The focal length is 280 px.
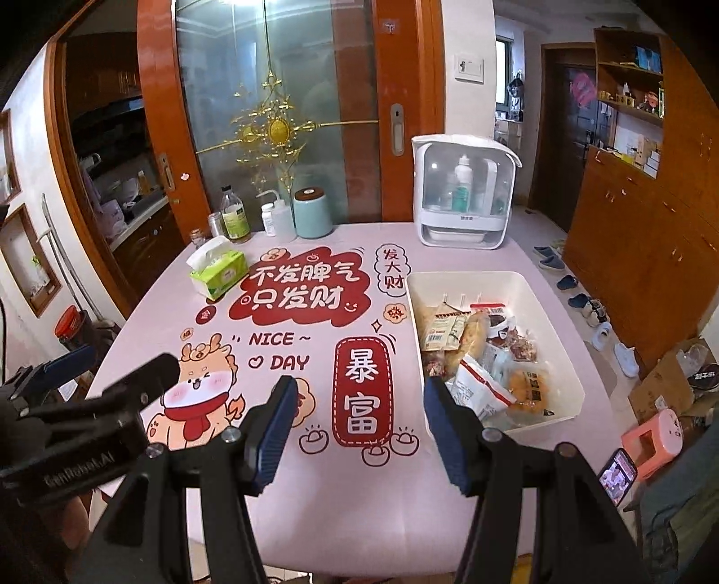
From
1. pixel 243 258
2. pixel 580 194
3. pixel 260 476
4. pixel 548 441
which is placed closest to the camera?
pixel 260 476

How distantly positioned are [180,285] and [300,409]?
0.570 metres

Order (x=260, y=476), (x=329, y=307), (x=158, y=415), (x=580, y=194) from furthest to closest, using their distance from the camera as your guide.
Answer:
1. (x=580, y=194)
2. (x=329, y=307)
3. (x=158, y=415)
4. (x=260, y=476)

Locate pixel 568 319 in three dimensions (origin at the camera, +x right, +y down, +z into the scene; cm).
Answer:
(47.8, 2.4, 49.8)

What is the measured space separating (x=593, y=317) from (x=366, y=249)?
1699 millimetres

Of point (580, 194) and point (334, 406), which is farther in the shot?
point (580, 194)

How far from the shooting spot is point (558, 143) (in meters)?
2.054

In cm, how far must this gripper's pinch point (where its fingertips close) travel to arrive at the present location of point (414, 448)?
28.7

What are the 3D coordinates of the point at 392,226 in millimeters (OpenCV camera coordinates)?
(103, -260, 833)

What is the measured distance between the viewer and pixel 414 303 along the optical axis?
21.28 inches

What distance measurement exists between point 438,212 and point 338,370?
0.456 m

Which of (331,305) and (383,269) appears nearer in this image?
(331,305)

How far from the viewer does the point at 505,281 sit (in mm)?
503

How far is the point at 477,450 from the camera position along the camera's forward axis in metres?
0.072

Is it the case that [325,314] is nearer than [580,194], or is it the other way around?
[325,314]

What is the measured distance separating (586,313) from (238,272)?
2033 mm

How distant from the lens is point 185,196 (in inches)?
31.10

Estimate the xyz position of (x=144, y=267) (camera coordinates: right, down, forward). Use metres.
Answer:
(-1.370, -0.263, 1.338)

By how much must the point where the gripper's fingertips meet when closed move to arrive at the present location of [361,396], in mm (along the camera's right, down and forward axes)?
(2, 103, 293)

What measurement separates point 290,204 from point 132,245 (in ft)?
4.066

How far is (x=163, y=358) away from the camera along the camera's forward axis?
0.116m

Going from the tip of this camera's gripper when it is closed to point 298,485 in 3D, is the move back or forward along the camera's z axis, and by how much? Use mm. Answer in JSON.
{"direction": "forward", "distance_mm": 190}

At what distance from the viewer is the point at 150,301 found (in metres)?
0.648

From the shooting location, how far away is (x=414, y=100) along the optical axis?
596mm

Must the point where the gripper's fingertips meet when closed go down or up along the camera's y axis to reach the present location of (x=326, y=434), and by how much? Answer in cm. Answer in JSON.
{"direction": "down", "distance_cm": 14.9}

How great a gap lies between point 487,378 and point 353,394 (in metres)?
0.209

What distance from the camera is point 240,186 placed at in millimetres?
807
